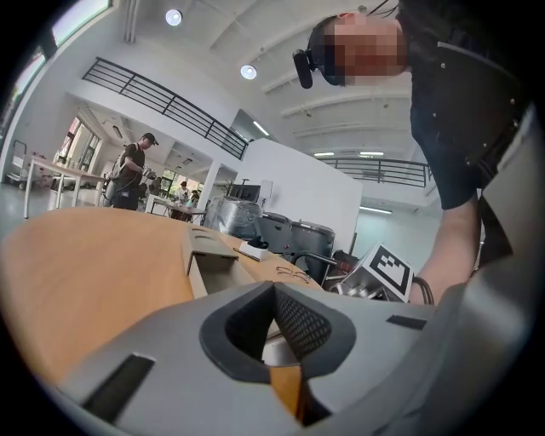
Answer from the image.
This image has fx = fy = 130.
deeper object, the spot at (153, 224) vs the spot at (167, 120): The spot at (167, 120)
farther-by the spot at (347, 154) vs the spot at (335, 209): 4.17 m
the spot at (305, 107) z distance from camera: 5.18 m
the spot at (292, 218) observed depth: 3.27 m
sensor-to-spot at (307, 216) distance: 3.03 m
